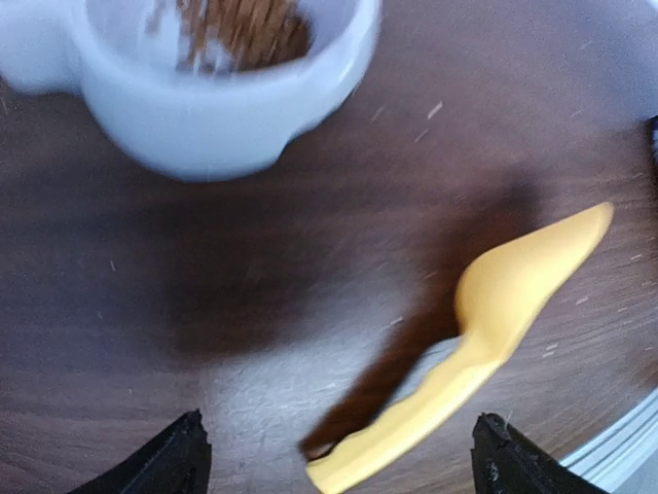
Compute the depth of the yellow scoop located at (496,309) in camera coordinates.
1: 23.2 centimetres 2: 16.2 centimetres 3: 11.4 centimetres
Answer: 2
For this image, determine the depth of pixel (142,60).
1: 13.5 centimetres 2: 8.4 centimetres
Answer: 1
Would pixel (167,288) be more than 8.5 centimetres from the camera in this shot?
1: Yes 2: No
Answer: 1
